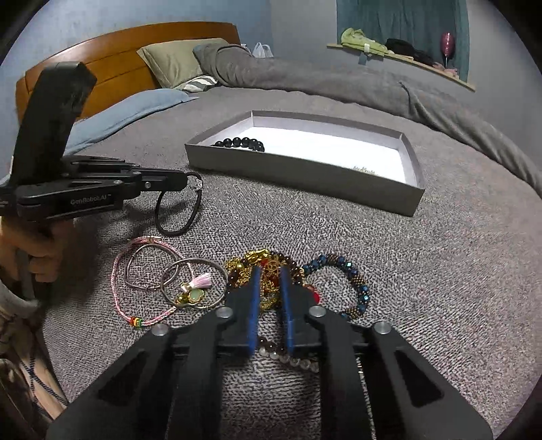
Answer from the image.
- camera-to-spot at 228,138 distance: 31.1 cm.
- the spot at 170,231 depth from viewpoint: 16.9 cm.
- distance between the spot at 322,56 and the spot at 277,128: 211.2 cm.
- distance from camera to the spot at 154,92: 66.1 cm.
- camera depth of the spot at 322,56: 164.5 cm.
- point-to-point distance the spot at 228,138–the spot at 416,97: 62.5 cm.
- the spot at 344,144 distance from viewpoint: 31.1 cm.
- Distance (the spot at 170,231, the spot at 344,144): 29.0 cm.
